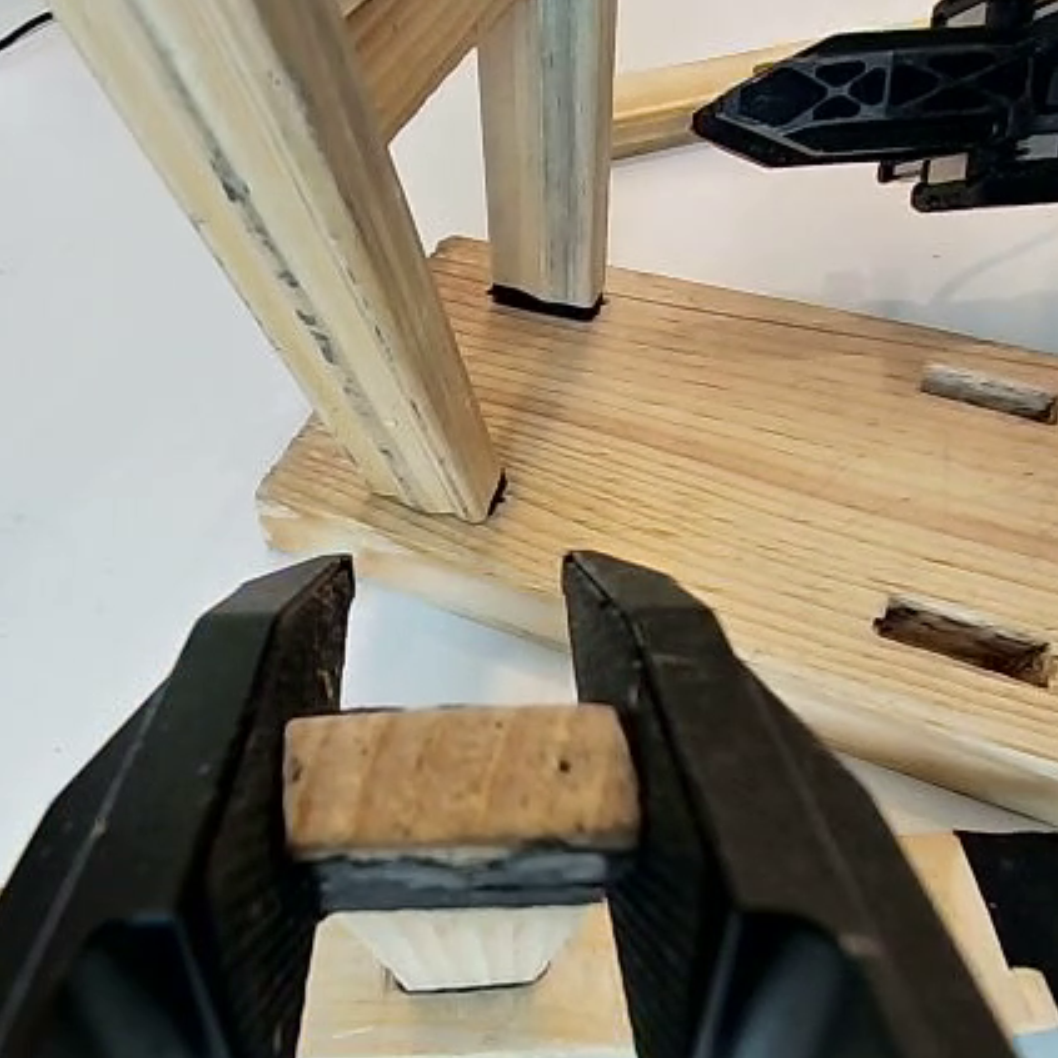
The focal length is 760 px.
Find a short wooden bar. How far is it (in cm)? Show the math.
Pixel: (461, 779)
Edge pixels: (283, 814), (638, 802)
Apparent span = √((638 − 283)² + (814 − 802)²) = 355 px
Actual span ≈ 3.1 cm
Distance = focal length × actual span ÷ apparent span = 760 × 3.1 ÷ 355 = 6.6 cm
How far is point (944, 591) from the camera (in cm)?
17.2
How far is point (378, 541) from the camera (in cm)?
19.5
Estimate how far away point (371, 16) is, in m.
0.125
